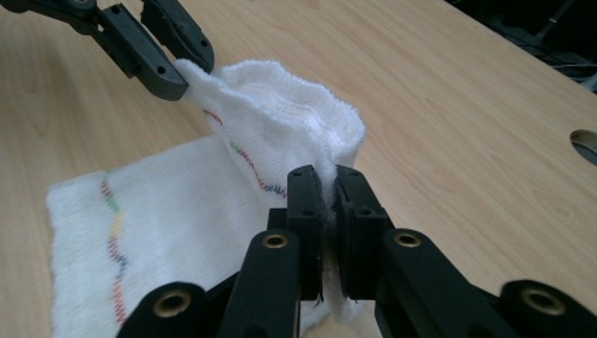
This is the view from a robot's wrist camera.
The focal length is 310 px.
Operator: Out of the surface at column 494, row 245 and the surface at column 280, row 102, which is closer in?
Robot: the surface at column 280, row 102
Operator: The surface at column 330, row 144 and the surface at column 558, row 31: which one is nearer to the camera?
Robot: the surface at column 330, row 144
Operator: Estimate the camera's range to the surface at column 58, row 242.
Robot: about 17.2 centimeters
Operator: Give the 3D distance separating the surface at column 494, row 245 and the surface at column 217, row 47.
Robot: about 28.4 centimeters
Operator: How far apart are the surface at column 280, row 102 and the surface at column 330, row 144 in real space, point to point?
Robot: about 3.2 centimeters
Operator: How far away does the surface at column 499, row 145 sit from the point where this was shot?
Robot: about 26.2 centimeters
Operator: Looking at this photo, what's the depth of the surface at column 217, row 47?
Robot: about 29.4 centimeters
